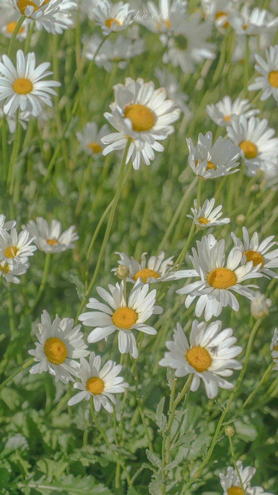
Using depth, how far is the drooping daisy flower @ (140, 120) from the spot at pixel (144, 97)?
19mm
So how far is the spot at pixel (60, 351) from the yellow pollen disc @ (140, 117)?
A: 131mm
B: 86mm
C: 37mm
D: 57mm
A: 131mm
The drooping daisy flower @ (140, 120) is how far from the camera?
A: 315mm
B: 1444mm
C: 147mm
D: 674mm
A: 315mm
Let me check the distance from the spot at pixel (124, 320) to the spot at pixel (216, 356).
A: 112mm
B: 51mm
B: 51mm
